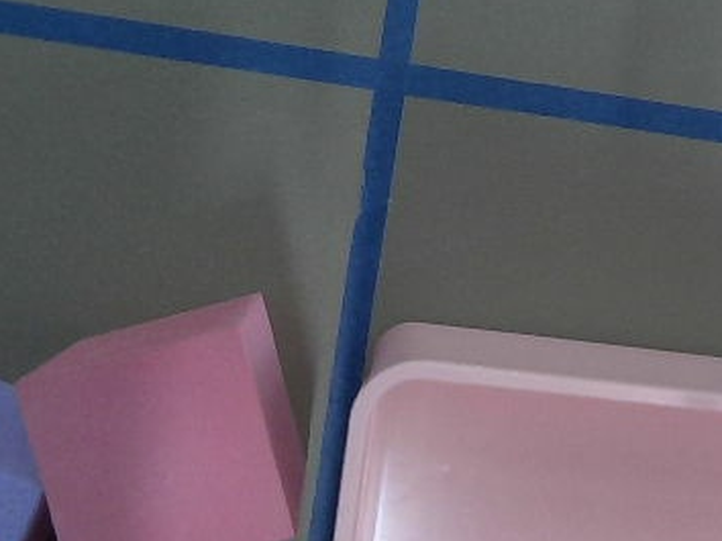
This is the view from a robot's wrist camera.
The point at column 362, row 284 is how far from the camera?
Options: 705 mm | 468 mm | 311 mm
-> 311 mm
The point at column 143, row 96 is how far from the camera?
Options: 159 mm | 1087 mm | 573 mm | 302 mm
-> 302 mm
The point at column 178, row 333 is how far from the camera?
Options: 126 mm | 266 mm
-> 266 mm
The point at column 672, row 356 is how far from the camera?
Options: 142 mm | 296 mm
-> 296 mm
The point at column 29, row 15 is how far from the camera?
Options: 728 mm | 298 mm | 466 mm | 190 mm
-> 298 mm
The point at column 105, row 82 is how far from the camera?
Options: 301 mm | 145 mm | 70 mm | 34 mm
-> 301 mm
